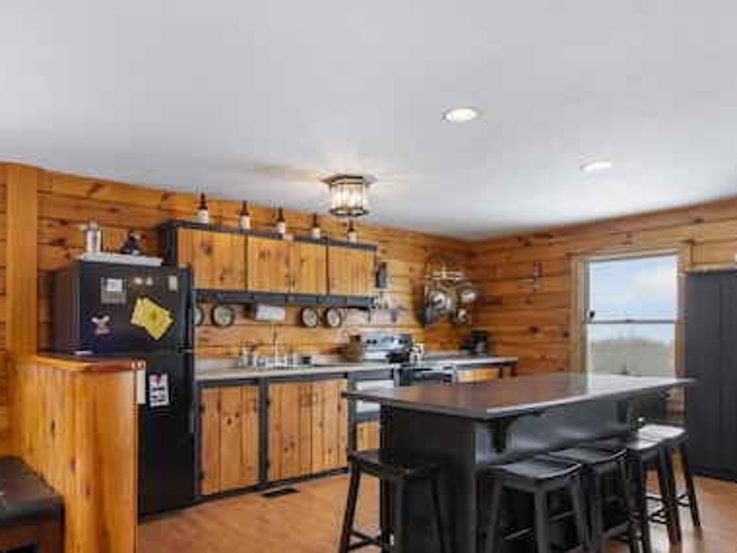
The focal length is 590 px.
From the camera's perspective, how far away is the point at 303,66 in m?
2.41

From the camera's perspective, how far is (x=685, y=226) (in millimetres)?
5292

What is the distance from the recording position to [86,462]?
2.27m

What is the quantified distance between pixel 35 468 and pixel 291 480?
1.98 meters

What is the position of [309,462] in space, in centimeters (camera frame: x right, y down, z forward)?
(-47, 145, 449)

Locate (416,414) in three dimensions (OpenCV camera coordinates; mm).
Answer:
(228, 687, 2921)

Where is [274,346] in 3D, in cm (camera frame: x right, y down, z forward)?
(-80, 59, 491)

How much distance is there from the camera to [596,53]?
7.86 feet

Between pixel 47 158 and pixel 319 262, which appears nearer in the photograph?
pixel 47 158

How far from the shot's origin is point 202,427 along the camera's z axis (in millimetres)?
3870

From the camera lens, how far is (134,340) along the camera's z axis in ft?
11.4

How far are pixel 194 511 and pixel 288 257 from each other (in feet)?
6.85

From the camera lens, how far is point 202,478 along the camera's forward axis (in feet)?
12.7

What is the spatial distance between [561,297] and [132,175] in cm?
421

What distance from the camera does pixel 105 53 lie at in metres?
2.24

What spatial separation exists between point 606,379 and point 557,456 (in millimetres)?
1226

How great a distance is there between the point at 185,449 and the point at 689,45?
333 cm

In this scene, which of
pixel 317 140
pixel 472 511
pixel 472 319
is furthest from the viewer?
pixel 472 319

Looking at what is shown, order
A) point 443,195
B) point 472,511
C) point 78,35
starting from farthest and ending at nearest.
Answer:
point 443,195
point 472,511
point 78,35

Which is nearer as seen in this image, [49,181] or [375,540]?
[375,540]

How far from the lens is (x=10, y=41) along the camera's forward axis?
2.11m

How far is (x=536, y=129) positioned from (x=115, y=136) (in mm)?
2235

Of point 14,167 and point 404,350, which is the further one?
point 404,350
